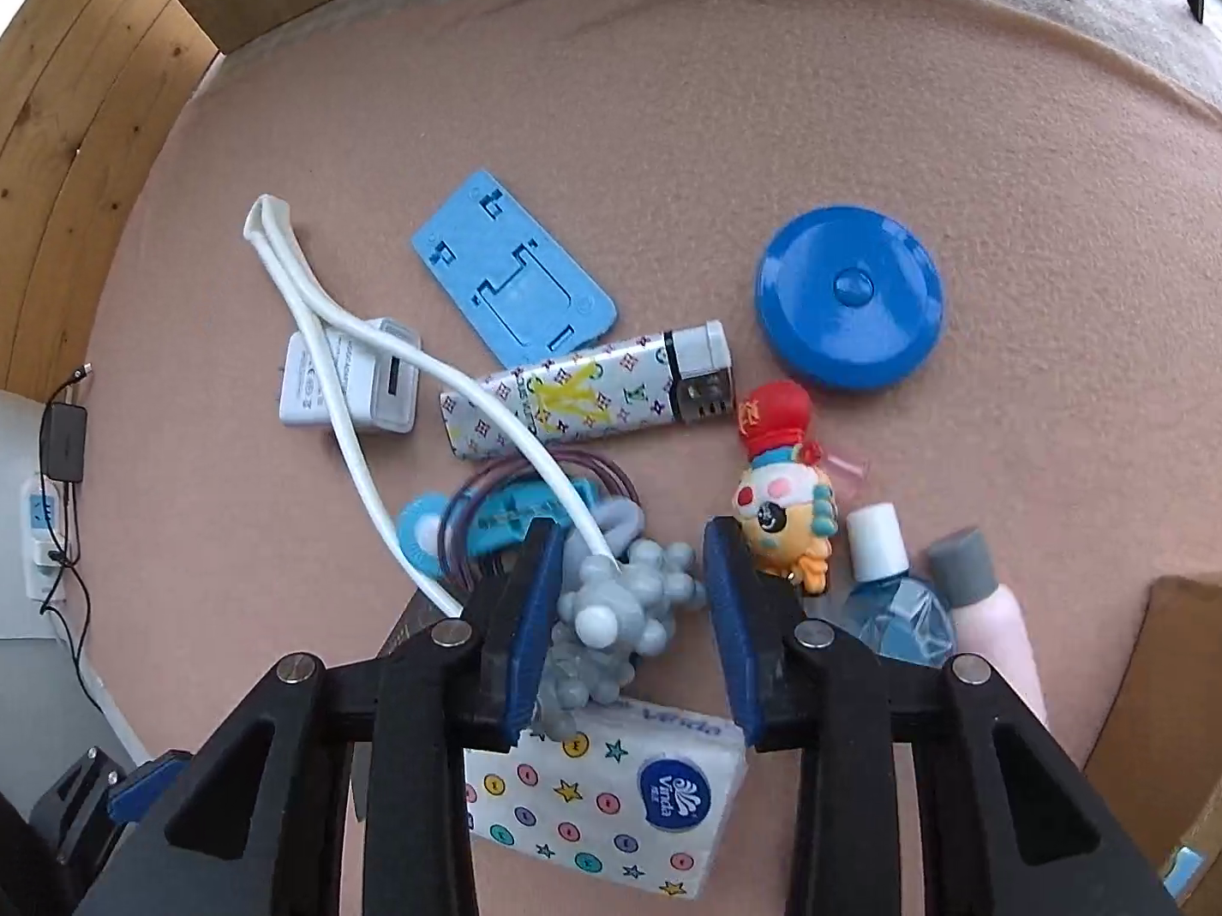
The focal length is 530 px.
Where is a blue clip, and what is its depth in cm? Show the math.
Position in the image: (517, 287)
Edge pixels: (468, 320), (552, 239)
Apparent size = √((552 − 468)² + (320 − 239)²) = 117 px
Real size ≈ 3.6 cm
Distance = focal length × real size / apparent size = 530 × 3.6 / 117 = 16.3 cm
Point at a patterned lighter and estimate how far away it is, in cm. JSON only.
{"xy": [664, 376], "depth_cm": 13.0}
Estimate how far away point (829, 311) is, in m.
0.121
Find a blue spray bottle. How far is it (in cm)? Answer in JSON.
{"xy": [893, 612], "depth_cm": 10.5}
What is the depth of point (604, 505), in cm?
12.1
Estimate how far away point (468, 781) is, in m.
0.109
